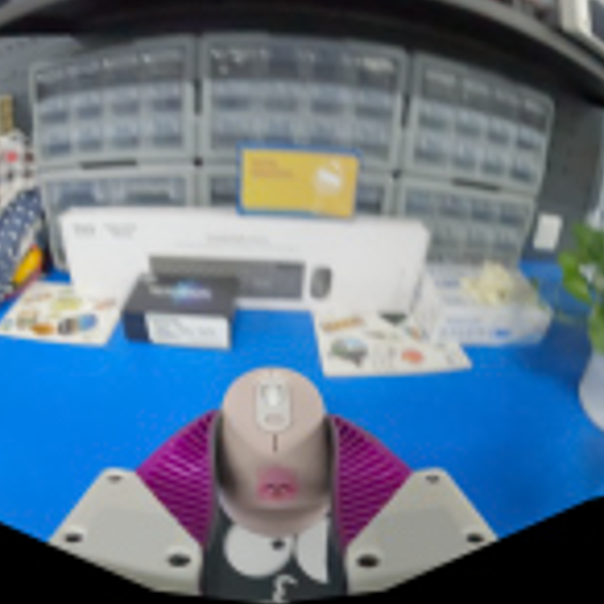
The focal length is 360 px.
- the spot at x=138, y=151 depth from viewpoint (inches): 18.2
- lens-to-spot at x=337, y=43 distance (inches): 15.2
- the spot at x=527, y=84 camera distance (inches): 22.1
